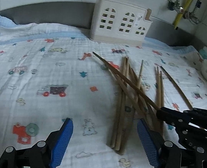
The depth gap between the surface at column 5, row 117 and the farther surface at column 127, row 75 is 12.6 cm.
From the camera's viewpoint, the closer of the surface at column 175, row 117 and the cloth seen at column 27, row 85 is the surface at column 175, row 117.
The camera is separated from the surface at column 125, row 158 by 14.1 cm.
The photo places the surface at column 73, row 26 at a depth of 37.3 cm.
